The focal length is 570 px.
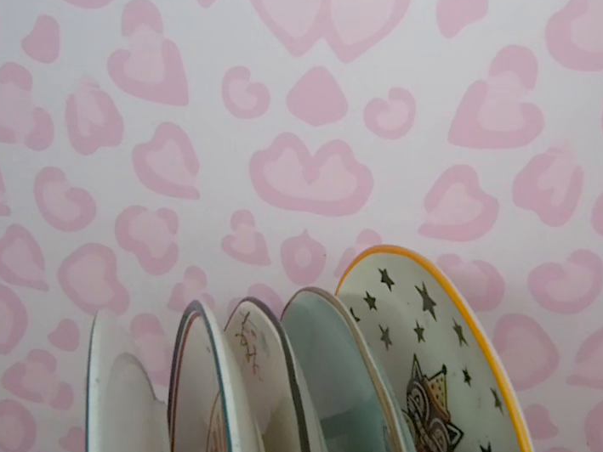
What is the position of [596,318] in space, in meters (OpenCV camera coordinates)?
(0.246, 0.072, 0.464)

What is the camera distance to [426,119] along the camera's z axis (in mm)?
436

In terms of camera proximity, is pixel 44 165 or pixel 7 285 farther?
pixel 7 285

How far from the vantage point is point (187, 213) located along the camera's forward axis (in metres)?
0.503

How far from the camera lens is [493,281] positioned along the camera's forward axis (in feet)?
1.543

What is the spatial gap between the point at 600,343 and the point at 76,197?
0.469 m

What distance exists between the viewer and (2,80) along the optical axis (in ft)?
1.610

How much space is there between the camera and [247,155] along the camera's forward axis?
47.4cm

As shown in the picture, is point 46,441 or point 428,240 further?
point 46,441

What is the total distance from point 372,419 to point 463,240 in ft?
0.885

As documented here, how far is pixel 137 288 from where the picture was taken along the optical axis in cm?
54.0

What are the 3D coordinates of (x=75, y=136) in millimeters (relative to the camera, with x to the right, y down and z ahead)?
(-192, -72, 496)

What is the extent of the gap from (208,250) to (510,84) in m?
0.282

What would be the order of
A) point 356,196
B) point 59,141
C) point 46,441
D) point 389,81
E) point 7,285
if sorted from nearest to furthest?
point 389,81 → point 356,196 → point 59,141 → point 7,285 → point 46,441

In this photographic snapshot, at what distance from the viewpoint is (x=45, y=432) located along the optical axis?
2.064 feet

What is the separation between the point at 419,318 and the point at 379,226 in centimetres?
19.0

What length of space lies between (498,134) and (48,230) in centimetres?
40.4

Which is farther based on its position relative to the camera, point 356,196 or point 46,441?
point 46,441

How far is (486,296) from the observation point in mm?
477

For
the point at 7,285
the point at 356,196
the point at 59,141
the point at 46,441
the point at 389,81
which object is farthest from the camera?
the point at 46,441

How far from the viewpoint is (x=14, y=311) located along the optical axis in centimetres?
57.7

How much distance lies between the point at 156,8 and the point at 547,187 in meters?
0.330

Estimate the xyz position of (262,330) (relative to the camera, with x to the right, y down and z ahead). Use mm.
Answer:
(-16, 42, 247)
